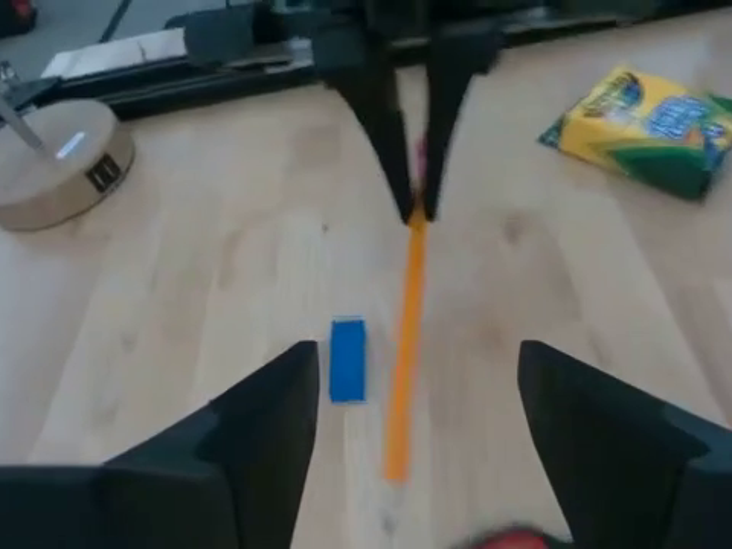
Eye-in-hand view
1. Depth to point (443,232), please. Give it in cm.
about 33.5 cm
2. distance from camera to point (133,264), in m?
about 0.373 m
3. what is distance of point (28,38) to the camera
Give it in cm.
about 290.2 cm
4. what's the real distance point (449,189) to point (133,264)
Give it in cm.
about 24.1 cm
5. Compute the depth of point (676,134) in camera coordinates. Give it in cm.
about 31.1 cm
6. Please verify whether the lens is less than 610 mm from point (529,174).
yes
